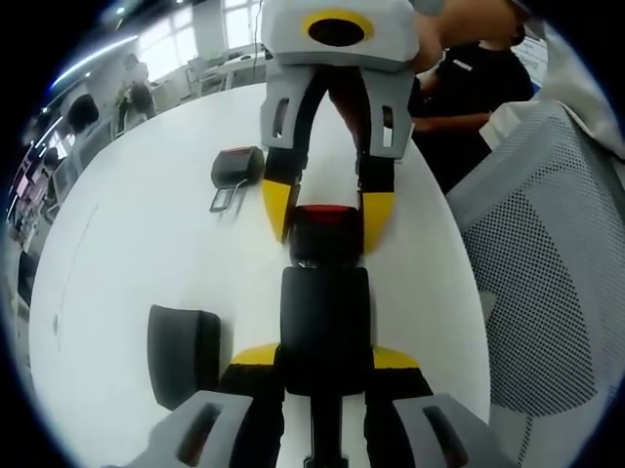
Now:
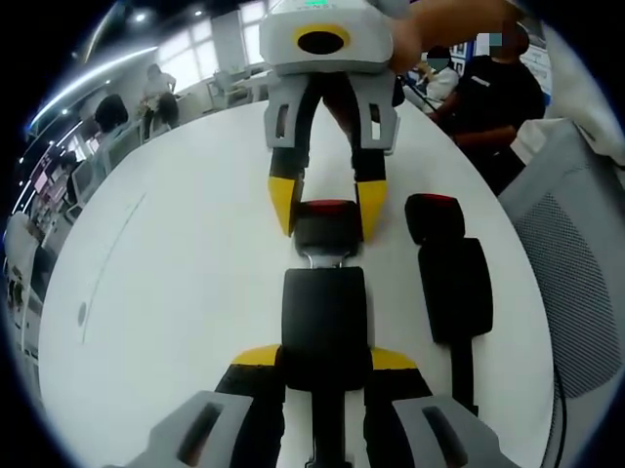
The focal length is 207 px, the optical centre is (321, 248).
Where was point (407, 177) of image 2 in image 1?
[318, 176]
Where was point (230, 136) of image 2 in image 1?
[170, 137]
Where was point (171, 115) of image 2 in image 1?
[145, 105]
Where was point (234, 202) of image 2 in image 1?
[149, 216]
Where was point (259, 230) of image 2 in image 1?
[159, 247]
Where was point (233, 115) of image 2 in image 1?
[183, 111]
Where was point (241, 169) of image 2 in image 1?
[164, 178]
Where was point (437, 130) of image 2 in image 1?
hidden
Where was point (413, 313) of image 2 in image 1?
hidden
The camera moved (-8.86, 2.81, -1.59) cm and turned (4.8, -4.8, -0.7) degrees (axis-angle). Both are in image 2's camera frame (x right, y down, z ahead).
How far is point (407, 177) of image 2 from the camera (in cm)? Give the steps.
Same point in image 1: (318, 176)
Lens distortion: too large to triangulate
Depth by eye ≈ 22.4 cm
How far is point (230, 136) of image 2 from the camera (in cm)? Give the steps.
Same point in image 1: (170, 137)
Lens distortion: too large to triangulate
Depth by eye ≈ 34.1 cm
